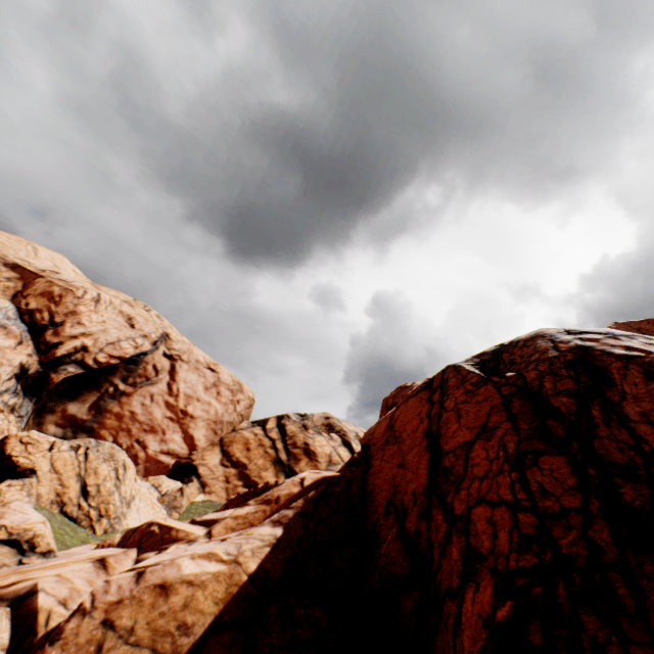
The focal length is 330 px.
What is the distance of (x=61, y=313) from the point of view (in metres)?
30.6

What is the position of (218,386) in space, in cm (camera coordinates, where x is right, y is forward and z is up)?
(-1400, 4206, -769)

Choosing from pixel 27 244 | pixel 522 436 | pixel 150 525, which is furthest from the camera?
pixel 27 244

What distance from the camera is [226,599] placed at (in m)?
9.65

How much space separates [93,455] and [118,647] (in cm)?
1865

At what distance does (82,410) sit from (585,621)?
38874mm

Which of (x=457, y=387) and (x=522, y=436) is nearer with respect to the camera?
(x=522, y=436)

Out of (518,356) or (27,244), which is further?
(27,244)

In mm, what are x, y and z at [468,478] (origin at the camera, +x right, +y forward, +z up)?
(4436, 10250, -4757)

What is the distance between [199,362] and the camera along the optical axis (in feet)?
136

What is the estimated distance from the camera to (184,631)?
343 inches

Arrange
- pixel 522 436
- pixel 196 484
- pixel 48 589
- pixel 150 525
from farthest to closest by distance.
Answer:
pixel 196 484 → pixel 150 525 → pixel 48 589 → pixel 522 436

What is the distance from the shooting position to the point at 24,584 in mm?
11000

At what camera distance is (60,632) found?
8.25 meters

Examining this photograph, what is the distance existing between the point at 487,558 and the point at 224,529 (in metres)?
12.0

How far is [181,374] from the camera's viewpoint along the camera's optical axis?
38969mm

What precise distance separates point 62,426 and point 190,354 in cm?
1417

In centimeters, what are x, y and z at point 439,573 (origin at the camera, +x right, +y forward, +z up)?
(316, 915, -690)

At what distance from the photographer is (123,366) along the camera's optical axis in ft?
116

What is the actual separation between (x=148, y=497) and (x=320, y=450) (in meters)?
18.5

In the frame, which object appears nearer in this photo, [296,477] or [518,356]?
[518,356]

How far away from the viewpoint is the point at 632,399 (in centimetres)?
1012

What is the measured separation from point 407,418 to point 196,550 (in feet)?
32.0
